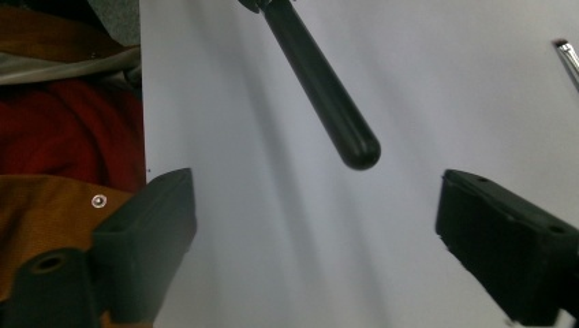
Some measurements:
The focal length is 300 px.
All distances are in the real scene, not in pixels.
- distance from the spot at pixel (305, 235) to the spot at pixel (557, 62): 19.6 centimetres
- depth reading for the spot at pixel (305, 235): 17.6 centimetres
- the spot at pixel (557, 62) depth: 18.9 centimetres
